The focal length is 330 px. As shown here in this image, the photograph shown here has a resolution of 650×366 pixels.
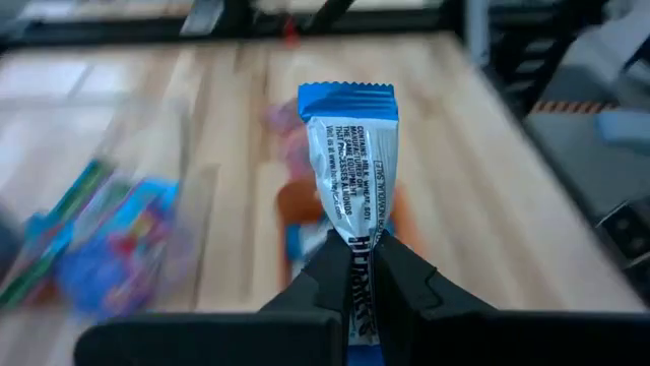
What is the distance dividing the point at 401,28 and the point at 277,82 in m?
0.24

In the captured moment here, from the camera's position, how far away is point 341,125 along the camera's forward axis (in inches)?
3.85

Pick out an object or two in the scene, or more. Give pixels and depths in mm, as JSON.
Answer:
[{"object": "blue-and-white candy bar", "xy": [347, 153], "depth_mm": 95}]

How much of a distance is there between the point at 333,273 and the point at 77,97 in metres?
0.52

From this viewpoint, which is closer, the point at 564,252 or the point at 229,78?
the point at 564,252

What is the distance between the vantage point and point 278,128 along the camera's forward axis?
0.40 meters

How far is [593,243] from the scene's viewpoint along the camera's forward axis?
301 millimetres

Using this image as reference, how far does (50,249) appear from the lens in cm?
24.4

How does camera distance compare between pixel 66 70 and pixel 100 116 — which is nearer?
pixel 100 116

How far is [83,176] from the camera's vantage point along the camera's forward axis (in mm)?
294

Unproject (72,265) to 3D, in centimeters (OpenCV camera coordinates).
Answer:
(-19.0, 5.9, 24.2)

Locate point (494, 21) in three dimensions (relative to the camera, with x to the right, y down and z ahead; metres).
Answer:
(0.282, -0.278, 0.553)

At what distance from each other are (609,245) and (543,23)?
1.459 feet

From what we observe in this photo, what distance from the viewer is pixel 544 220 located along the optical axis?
1.042 feet

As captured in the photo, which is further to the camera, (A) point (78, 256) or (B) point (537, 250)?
(B) point (537, 250)

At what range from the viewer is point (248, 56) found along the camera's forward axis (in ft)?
1.66

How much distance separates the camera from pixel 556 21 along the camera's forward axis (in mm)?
560

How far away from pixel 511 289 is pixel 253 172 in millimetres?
267
